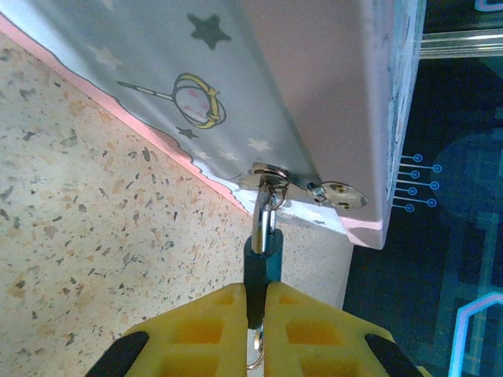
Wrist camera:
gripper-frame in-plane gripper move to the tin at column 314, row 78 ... Right 0.8 centimetres, then up 6.7 centimetres.
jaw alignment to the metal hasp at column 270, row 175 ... Right 0.4 centimetres, then up 3.8 centimetres.
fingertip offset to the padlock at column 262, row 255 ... Right 0.2 centimetres, then up 1.6 centimetres, then forward 0.1 centimetres.
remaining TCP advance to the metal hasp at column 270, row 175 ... 0.9 centimetres.
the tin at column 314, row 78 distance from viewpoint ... 4.3 centimetres.
